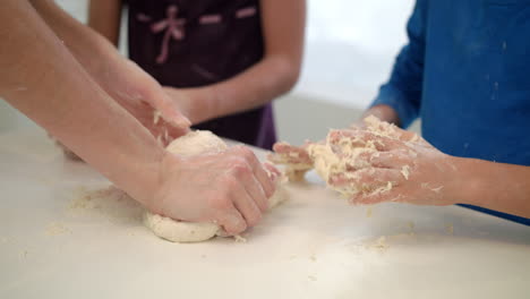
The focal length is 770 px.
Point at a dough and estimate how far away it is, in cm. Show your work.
Location: (191, 228)
Edges: (173, 241), (222, 141)
Apparent span = sqrt((222 - 173)^2 + (241 - 141)^2) = 111 px
Actual span: about 11.0 cm
Depth = focal length * actual span / apparent span = 770 * 11.0 / 111 = 76.3 cm
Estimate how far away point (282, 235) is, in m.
0.781
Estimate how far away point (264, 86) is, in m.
1.104
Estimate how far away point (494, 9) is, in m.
0.840
